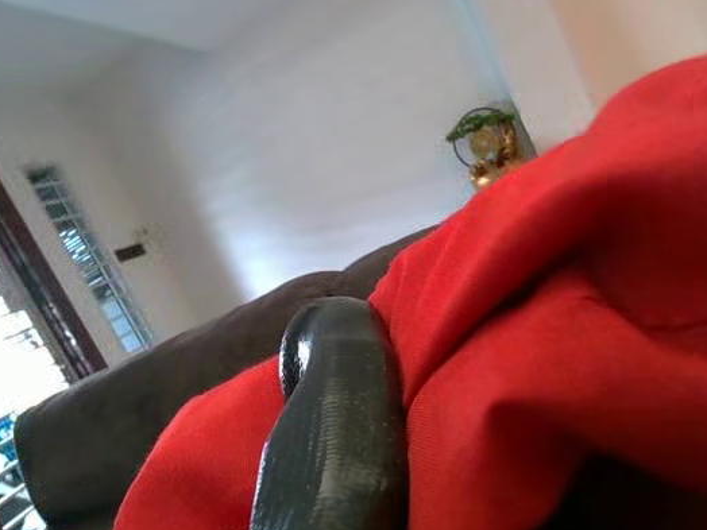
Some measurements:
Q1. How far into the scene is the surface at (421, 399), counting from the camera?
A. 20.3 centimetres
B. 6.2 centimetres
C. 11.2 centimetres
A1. B.

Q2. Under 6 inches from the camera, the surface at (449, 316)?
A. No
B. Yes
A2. B.

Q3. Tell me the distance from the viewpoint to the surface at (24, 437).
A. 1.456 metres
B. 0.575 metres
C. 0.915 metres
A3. C.

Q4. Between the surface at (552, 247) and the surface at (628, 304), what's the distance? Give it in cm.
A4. 1.1 centimetres.

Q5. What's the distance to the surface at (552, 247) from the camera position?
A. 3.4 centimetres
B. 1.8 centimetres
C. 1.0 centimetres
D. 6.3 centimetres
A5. D.

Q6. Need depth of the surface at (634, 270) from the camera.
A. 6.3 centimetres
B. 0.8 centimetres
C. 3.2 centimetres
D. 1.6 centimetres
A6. A.

